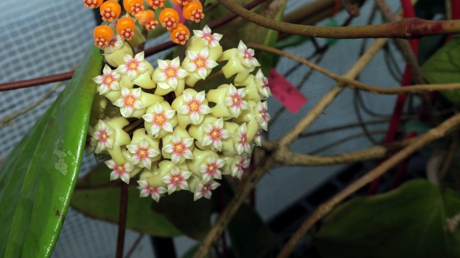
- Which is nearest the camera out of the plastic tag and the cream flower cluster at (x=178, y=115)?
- the cream flower cluster
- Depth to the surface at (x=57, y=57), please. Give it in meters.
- roughly 0.548 metres
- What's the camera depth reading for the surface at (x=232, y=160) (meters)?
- roughly 0.294 metres
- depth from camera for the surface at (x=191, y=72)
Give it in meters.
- roughly 0.284 metres
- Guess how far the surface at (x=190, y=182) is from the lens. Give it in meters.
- roughly 0.297 metres
